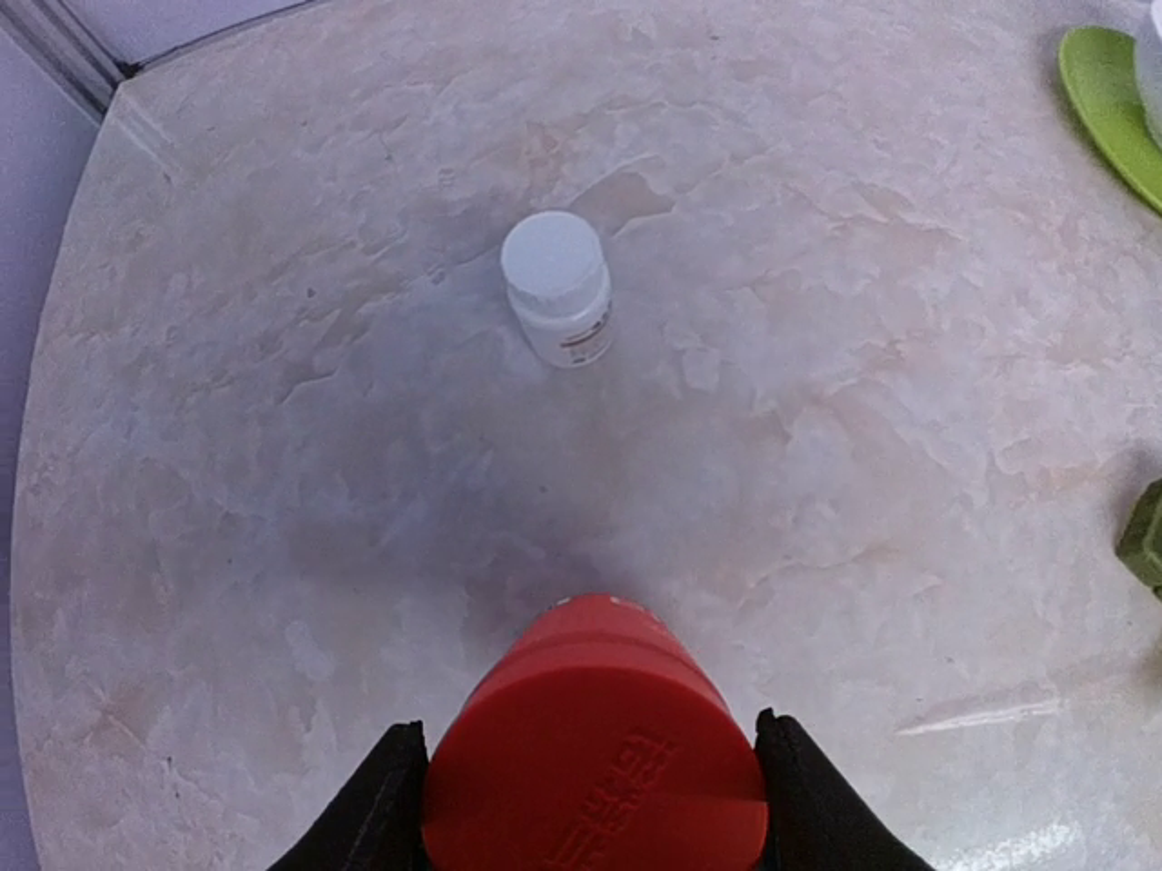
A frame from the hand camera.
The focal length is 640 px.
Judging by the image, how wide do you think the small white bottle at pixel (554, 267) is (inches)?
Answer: Close to 1.2 in.
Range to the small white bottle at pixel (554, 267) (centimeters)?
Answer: Estimated at 18.0 cm.
